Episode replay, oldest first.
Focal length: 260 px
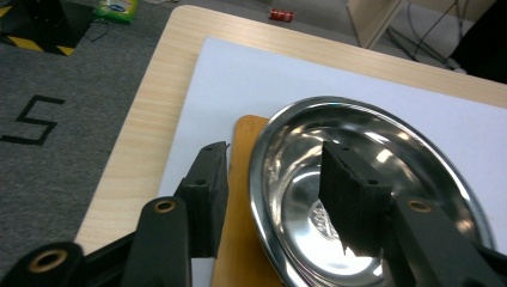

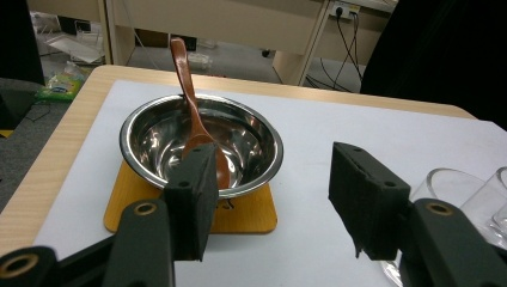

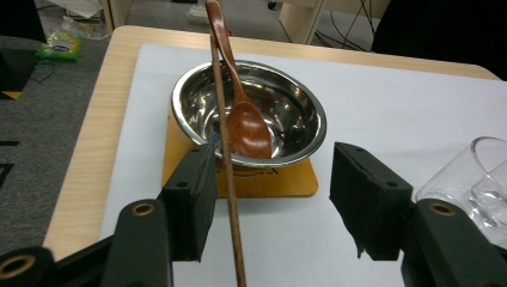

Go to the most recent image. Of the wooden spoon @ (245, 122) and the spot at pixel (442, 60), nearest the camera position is the wooden spoon @ (245, 122).
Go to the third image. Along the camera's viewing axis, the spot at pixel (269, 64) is 0.38 m out.
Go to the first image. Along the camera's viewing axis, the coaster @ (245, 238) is 0.15 m out.
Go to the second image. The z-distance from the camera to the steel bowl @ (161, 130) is 0.25 m.
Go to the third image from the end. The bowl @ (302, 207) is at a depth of 0.17 m.
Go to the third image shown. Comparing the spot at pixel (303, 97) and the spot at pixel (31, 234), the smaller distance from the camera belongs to the spot at pixel (303, 97).
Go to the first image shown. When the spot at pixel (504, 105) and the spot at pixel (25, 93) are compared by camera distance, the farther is the spot at pixel (25, 93).
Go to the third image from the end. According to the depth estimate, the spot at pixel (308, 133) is 0.17 m from the camera.
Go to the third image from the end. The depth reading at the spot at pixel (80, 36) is 1.11 m.
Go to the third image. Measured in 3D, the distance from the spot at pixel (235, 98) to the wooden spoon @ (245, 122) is 0.03 m.
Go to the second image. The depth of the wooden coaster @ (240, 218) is 0.22 m.
